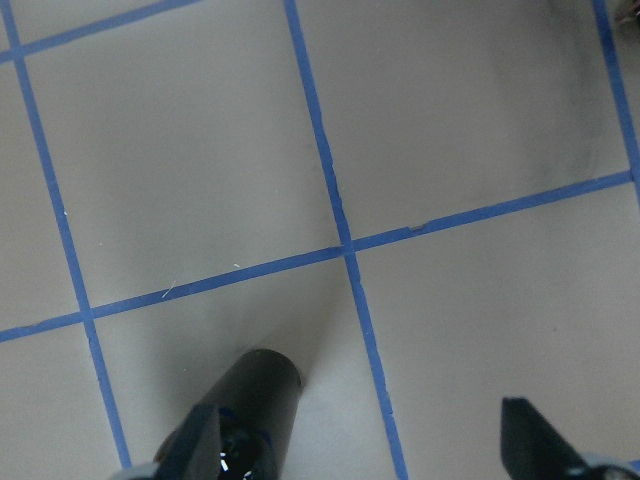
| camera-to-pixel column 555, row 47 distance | 37.4 cm |
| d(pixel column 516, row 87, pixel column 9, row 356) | 50.4 cm |
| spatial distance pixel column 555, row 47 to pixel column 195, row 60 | 29.8 cm |
